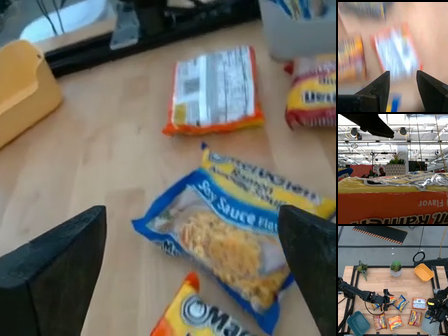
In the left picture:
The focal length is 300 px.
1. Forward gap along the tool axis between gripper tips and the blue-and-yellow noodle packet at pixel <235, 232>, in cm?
9.5cm
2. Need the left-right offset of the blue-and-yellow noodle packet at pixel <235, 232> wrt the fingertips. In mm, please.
38mm right
